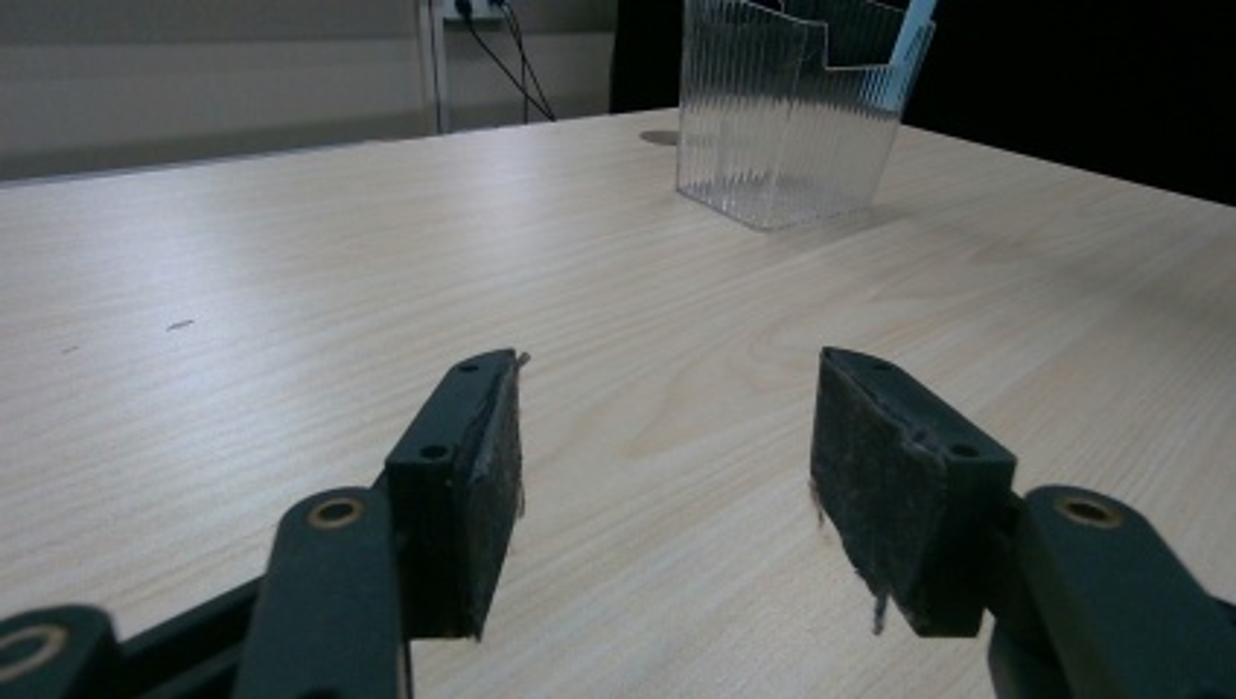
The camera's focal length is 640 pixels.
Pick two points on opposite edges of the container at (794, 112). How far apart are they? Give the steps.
Actual span ≈ 12.5 cm
Opposite edges: (680, 115), (902, 115)
Span in the image = 902 - 680 = 222 px
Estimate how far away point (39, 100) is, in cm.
118.0
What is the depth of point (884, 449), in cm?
8.2
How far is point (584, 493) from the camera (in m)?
0.178
